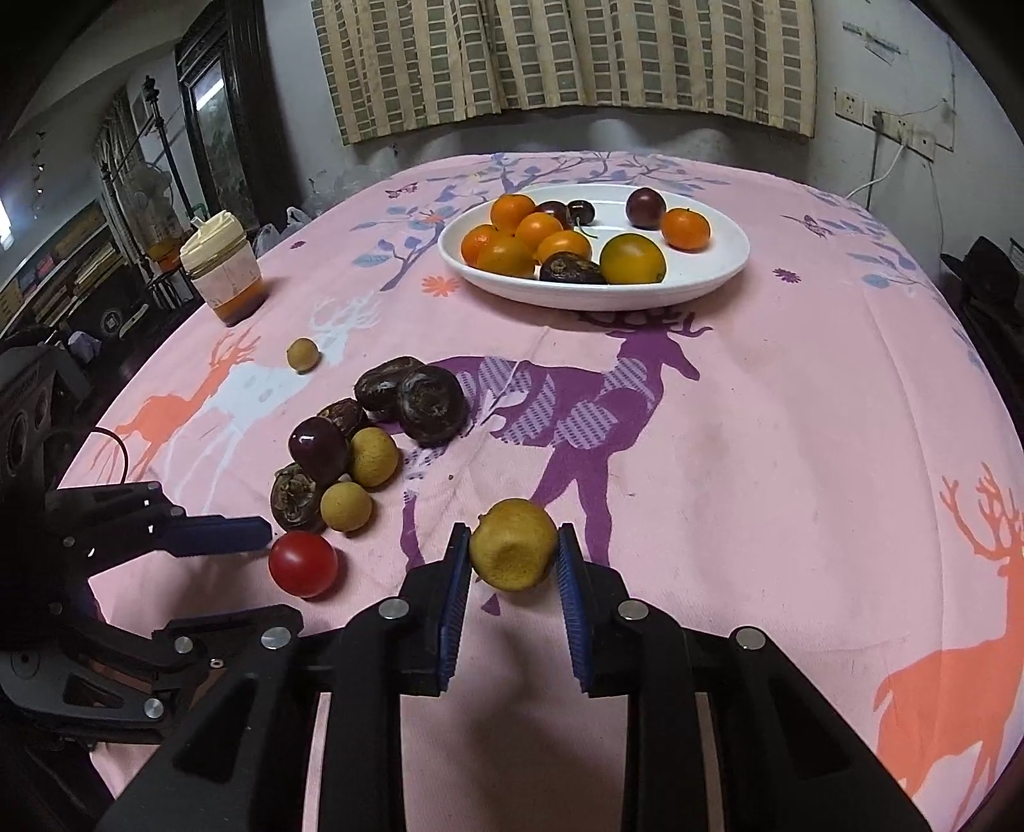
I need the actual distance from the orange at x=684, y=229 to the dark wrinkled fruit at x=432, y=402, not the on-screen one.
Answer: About 25.1 cm.
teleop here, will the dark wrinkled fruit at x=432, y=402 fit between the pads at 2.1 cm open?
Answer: No.
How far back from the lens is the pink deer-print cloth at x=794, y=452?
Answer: About 15.5 cm.
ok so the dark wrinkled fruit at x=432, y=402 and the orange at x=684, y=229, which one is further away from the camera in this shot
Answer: The orange.
